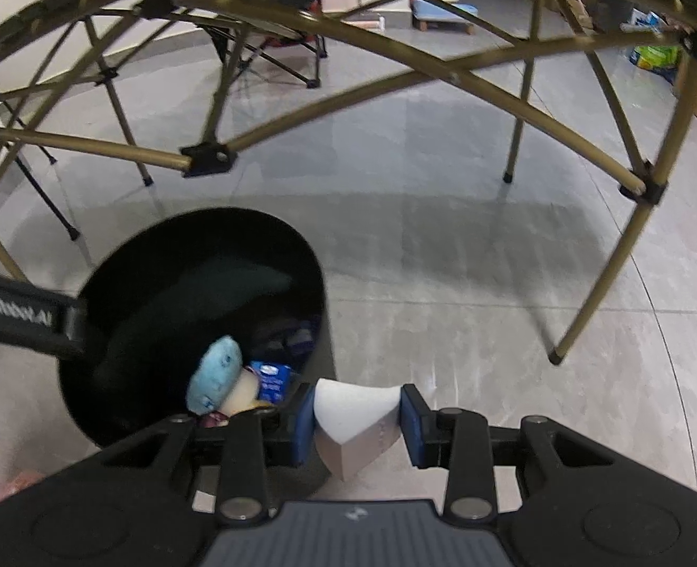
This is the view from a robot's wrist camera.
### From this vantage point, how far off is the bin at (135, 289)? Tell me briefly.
The depth of the bin at (135, 289) is 33.5 centimetres.

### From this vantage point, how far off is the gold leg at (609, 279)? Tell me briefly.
The depth of the gold leg at (609, 279) is 36.4 centimetres.

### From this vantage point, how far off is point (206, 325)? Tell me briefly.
The depth of point (206, 325) is 42.7 centimetres.

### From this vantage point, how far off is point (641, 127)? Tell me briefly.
The depth of point (641, 127) is 100.4 centimetres.

